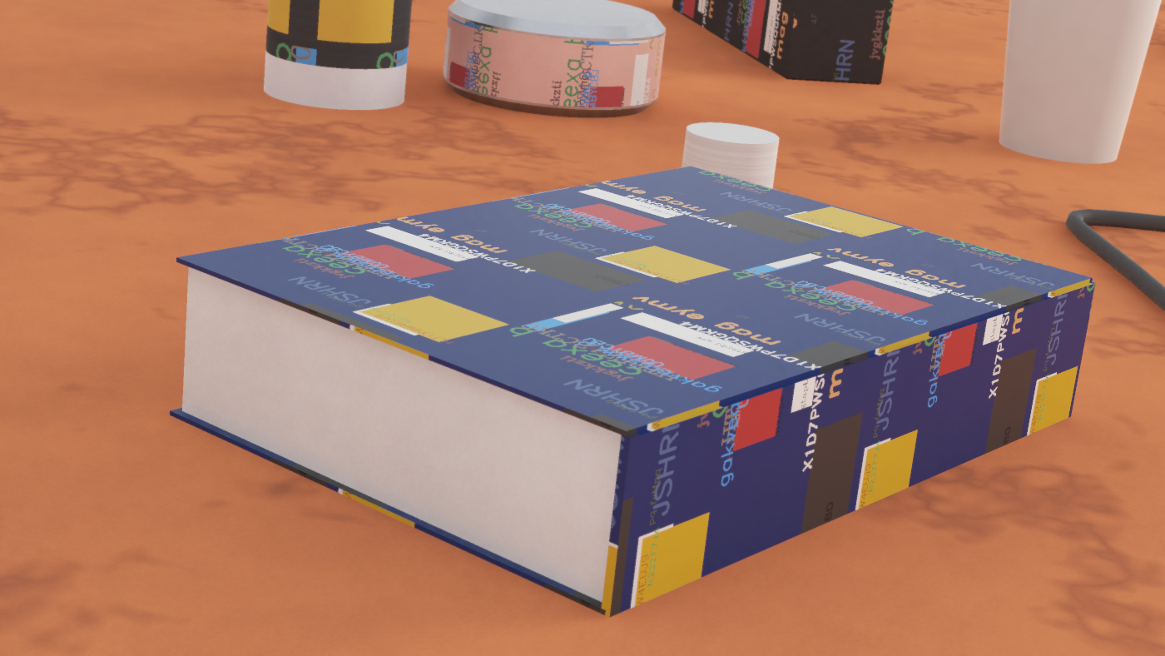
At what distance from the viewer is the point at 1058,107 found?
76.7 cm

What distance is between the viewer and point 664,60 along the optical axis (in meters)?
0.900

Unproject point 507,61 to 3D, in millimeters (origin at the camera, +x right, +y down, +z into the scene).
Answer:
(-28, -100, 750)

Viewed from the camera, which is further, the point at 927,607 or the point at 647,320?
the point at 647,320

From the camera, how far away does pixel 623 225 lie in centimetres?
47.2

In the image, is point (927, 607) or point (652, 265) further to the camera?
point (652, 265)

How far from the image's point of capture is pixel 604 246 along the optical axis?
0.453 metres

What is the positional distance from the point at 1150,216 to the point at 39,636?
17.98 inches

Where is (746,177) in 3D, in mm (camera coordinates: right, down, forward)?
(51, -47, 624)

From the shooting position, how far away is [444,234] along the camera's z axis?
0.448 m

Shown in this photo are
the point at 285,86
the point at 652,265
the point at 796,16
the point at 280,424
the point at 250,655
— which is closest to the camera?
the point at 250,655

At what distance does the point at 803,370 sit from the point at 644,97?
15.82 inches

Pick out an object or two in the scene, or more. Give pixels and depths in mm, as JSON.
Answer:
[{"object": "book", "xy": [627, 370], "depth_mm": 371}]

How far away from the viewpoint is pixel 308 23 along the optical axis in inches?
28.36

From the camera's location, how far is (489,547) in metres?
0.368

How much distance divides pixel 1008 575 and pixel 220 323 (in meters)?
0.164

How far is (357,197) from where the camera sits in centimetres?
61.0

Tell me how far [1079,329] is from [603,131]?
298 mm
